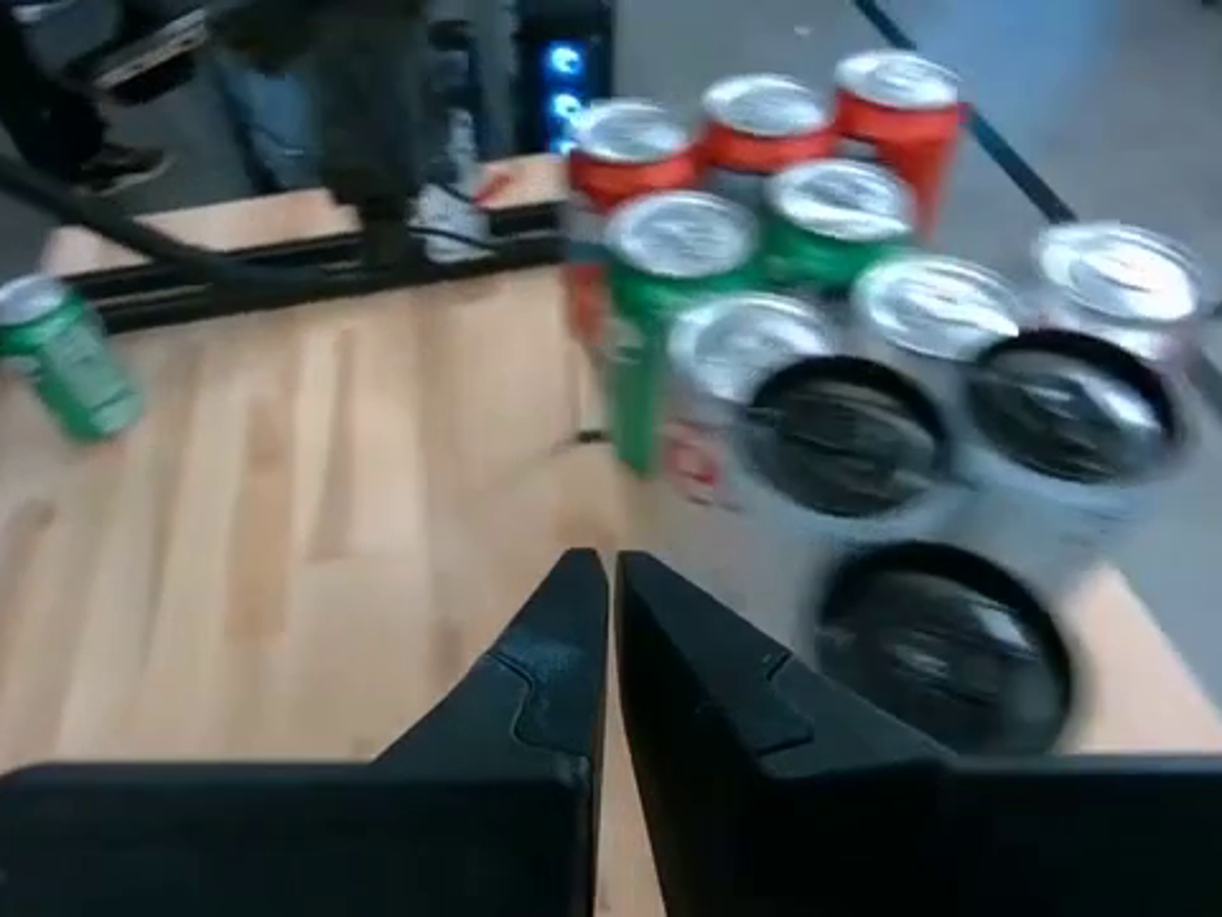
If a robot misplaced the green can near column 836, row 199 onto the silver can near column 1073, row 436's location, which direction in the image fixes it, right or left?
Left
Which is safer from a crop that removes the top part of the photo, the green can near column 836, row 199 or the silver can near column 1073, row 436?
The silver can
If something is placed just right of the silver can near column 1073, row 436 in the picture, is it on the side of the silver can near column 1073, row 436 that faces the green can near column 836, row 199?
No
If a depth image from this camera shows near things brighter, would the green can near column 836, row 199 appear darker than the silver can near column 1073, row 436?
Yes
Taking the top-left corner as the origin, which would have the maximum y pixel coordinate, the silver can near column 1073, row 436 or the green can near column 836, row 199?
The silver can
